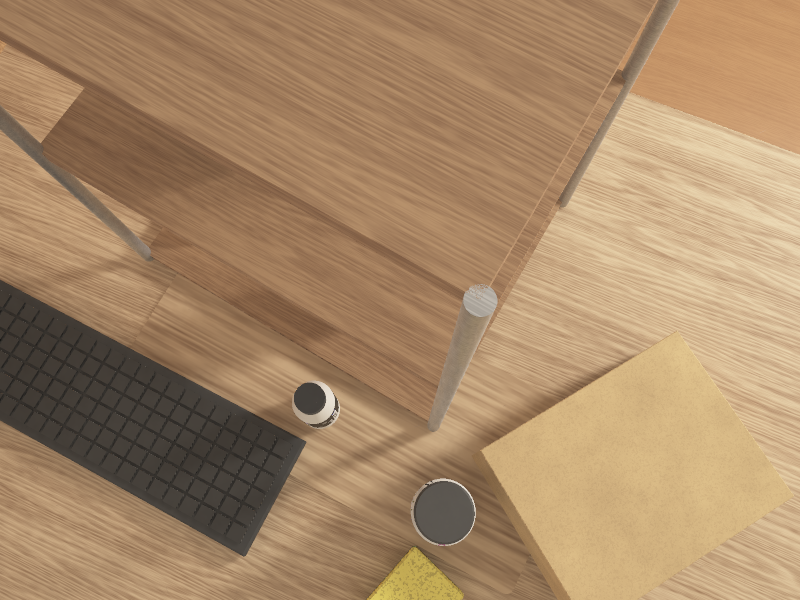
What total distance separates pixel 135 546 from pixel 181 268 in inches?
11.83

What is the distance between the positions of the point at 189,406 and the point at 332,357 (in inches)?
6.31

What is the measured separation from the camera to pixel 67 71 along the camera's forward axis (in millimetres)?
314

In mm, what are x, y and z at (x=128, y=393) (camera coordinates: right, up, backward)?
(-291, -100, -775)

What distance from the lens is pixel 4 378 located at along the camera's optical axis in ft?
2.56

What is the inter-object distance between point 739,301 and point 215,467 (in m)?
0.60

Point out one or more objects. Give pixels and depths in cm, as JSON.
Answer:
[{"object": "box", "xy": [631, 477], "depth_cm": 67.1}, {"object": "keyboard", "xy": [139, 423], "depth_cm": 76.9}]

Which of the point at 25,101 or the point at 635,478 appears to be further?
the point at 25,101

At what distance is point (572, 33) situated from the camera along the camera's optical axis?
0.31 metres

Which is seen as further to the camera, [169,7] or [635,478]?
[635,478]

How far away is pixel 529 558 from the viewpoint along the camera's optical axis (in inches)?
29.36

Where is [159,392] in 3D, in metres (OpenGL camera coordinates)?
(-0.259, -0.100, -0.777)

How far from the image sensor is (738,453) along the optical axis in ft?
2.22

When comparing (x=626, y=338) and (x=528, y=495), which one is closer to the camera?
(x=528, y=495)

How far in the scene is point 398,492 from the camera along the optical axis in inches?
29.98

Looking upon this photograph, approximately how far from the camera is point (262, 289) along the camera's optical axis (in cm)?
80.7

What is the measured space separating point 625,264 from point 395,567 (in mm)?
419

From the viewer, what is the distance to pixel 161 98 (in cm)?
30.6
